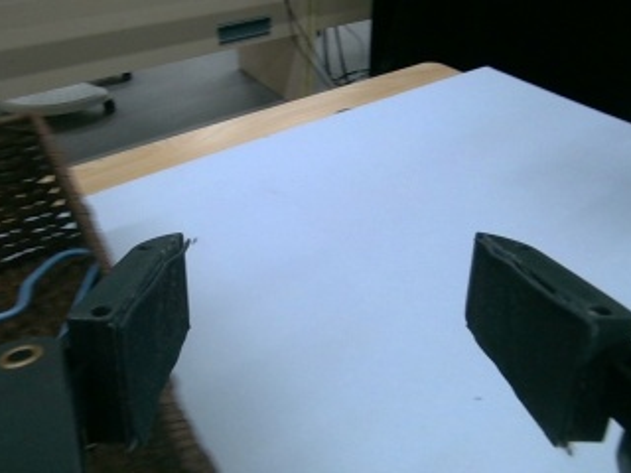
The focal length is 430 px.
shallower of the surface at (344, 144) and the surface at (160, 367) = surface at (160, 367)
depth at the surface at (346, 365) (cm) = 28.5
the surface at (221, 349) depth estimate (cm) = 28.7
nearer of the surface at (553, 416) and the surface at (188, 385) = surface at (553, 416)
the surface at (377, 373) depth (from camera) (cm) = 28.2
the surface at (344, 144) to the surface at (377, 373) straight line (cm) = 28.4
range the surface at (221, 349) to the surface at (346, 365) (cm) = 8.4
